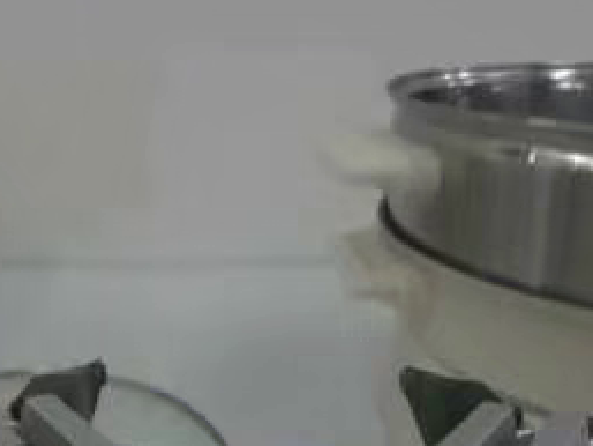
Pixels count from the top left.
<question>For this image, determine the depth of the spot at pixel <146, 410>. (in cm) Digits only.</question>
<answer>51.7</answer>
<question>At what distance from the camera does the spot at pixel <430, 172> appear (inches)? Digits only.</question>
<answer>14.5</answer>
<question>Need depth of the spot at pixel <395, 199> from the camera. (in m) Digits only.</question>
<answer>0.389</answer>
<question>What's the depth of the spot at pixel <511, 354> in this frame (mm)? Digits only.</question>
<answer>364</answer>
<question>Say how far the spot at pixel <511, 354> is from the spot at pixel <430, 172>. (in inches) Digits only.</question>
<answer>3.6</answer>
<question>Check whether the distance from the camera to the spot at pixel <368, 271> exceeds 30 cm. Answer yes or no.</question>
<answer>yes</answer>
